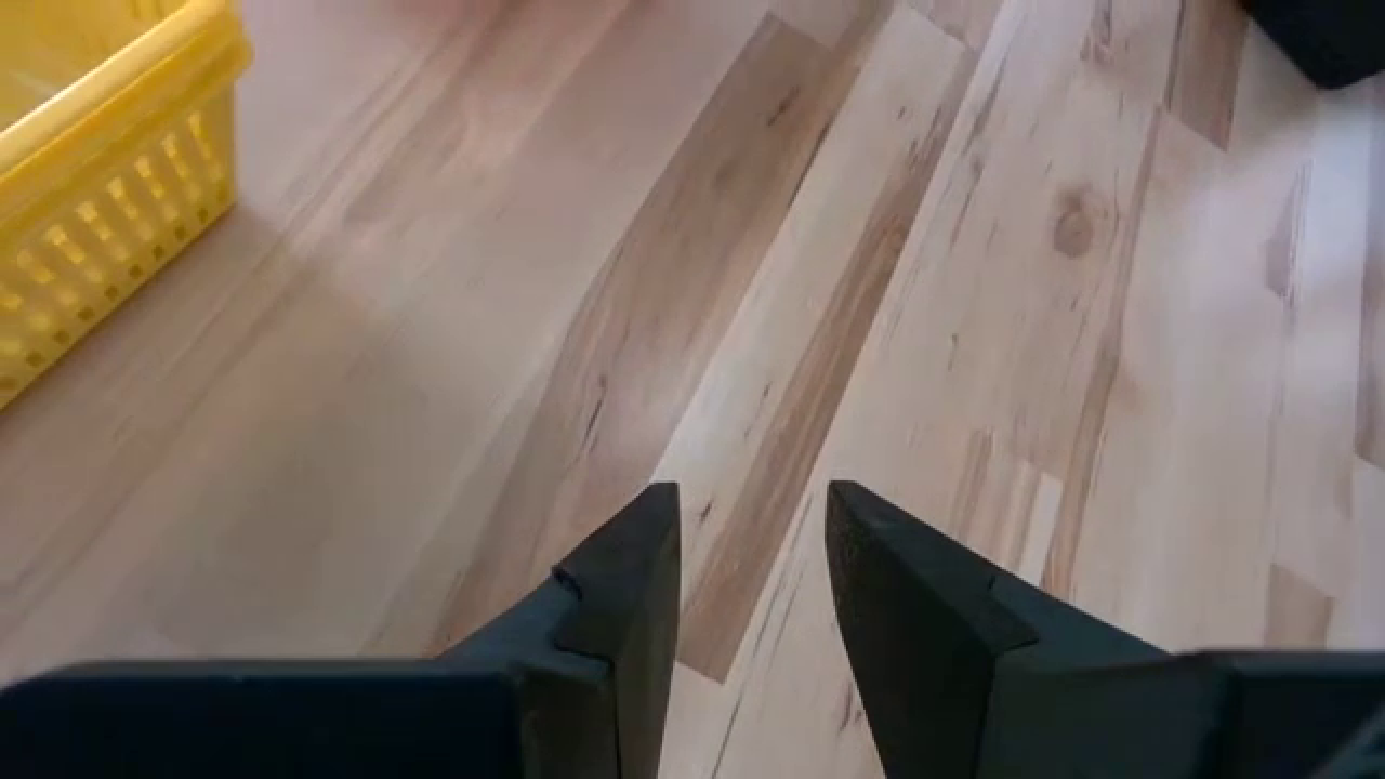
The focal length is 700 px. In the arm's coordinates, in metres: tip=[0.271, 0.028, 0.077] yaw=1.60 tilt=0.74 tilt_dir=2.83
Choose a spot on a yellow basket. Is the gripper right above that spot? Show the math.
Yellow basket: at (122, 68)
Where the gripper would land: (636, 574)
Gap right in the picture ≈ -0.112 m
Gap up in the picture ≈ 0.078 m
Picture right, in the arm's axes = (cos(yaw), sin(yaw)) = (cos(1.60), sin(1.60)) = (-0.029, 1.000)
Picture up, in the arm's axes = (-sin(yaw), cos(yaw)) = (-1.000, -0.029)
Move = gap right × picture right + gap up × picture up = -0.112 × (-0.029, 1.000) + 0.078 × (-1.000, -0.029) = (-0.075, -0.114) m
New position = tip + move = (0.271, 0.028) + (-0.075, -0.114) = (0.196, -0.086) m
Length of the move = √((-0.075)² + (-0.114)²) = 0.136 m
Lined up (within 0.02 m)? 0.136 ≥ 0.02, so no
